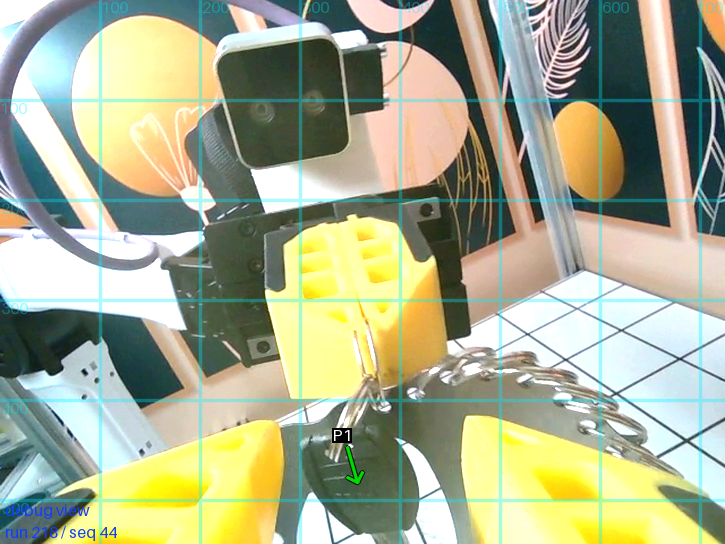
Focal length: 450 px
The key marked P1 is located 1.6 in from the end effector's fingertips.
